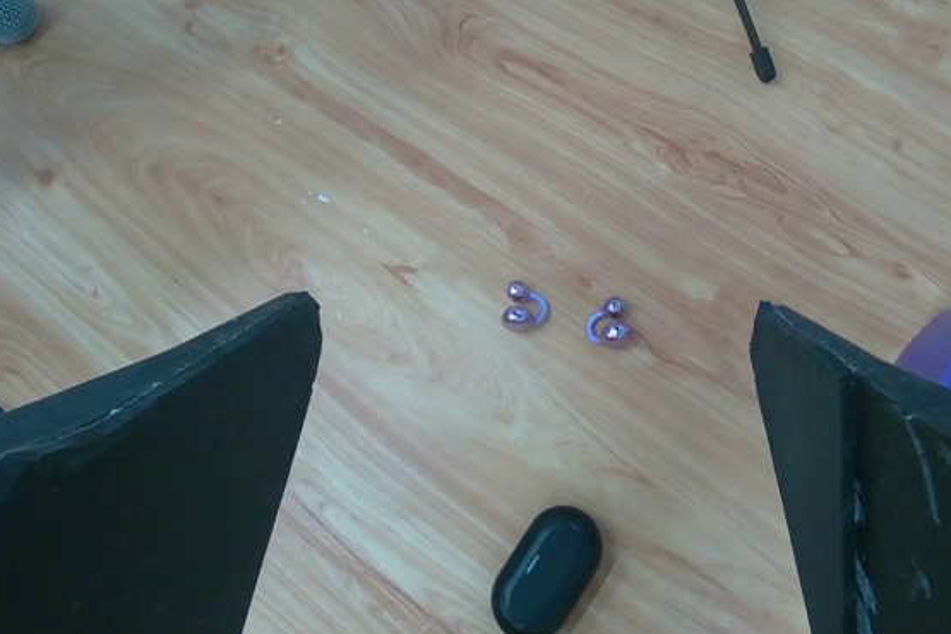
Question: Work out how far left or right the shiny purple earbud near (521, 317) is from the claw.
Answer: left: 1.7 cm

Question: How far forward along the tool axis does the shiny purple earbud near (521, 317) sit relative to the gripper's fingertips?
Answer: 14.7 cm

